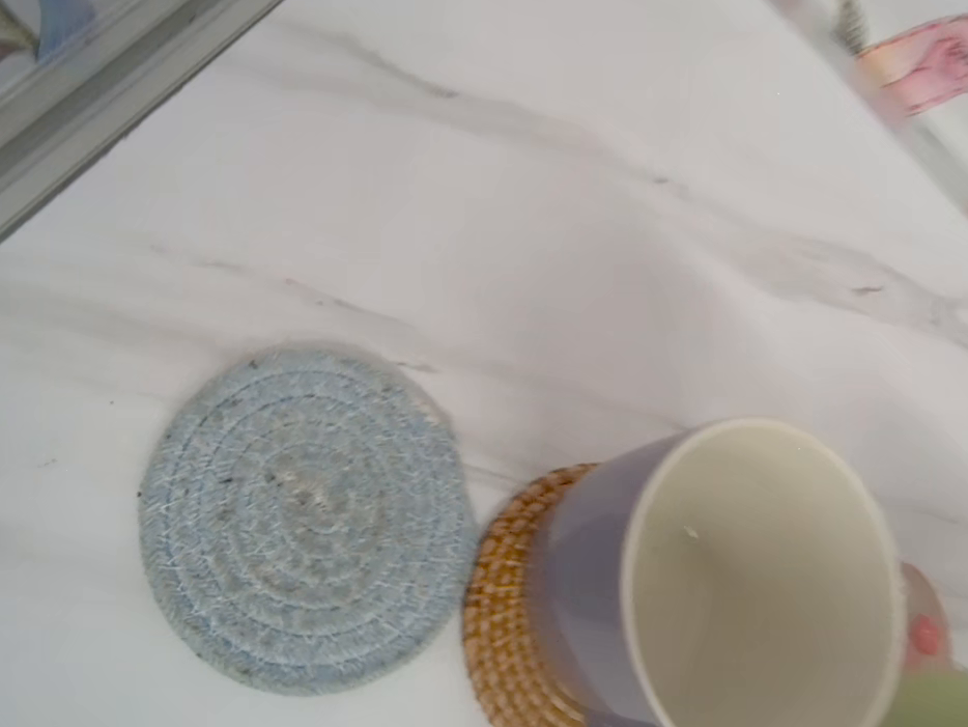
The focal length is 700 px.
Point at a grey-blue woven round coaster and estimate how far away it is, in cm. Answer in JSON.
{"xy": [303, 488], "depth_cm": 23.8}
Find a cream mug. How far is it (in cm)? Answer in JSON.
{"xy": [759, 584], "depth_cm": 23.4}
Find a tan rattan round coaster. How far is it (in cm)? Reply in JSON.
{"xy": [531, 709], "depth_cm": 24.5}
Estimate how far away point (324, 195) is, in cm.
26.0
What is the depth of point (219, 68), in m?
0.256
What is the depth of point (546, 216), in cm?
28.9
